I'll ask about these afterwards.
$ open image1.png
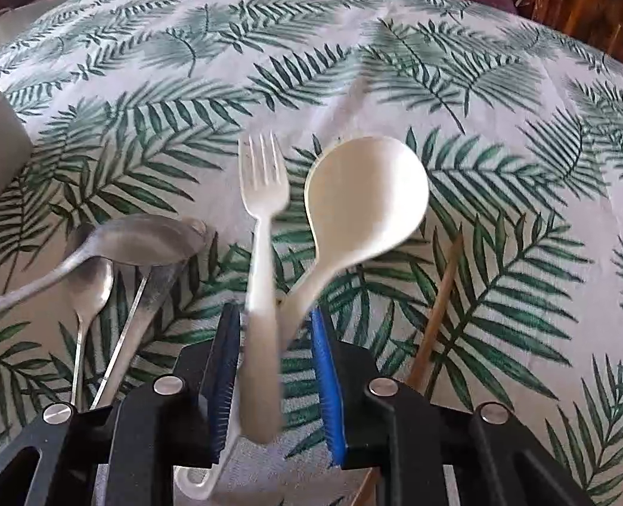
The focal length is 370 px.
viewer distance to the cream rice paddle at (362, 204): 15.8cm
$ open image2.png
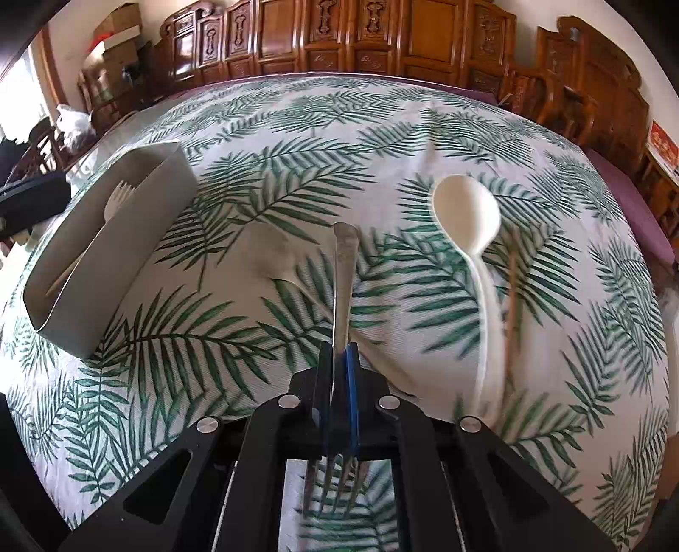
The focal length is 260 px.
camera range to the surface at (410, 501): 4.1cm
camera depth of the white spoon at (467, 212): 16.6cm
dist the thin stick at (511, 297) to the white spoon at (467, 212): 6.7cm
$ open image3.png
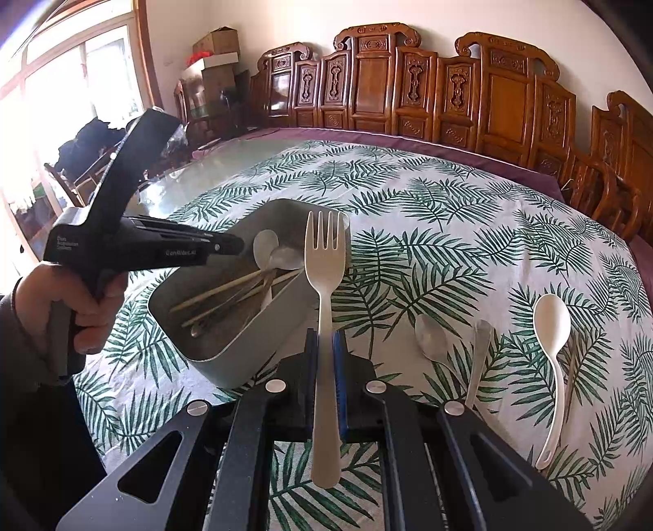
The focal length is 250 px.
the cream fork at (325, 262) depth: 15.6cm
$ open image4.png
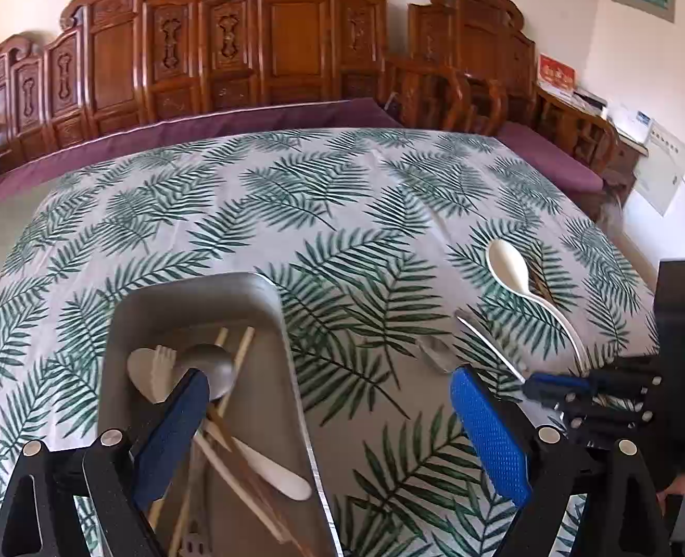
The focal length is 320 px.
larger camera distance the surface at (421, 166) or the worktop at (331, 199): The surface at (421, 166)
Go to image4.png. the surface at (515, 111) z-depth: 121.4cm
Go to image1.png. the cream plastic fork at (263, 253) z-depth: 14.0cm
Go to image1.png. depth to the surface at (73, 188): 18.6cm
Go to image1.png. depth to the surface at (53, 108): 23.8cm
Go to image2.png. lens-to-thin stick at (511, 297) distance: 14.5cm
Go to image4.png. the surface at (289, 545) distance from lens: 13.7cm
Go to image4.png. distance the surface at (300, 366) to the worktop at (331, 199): 22.7cm
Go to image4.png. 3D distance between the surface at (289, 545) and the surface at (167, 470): 12.2cm
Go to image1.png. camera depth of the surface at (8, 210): 17.7cm
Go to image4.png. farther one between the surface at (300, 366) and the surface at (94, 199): The surface at (94, 199)
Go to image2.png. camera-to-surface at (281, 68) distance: 90.4cm
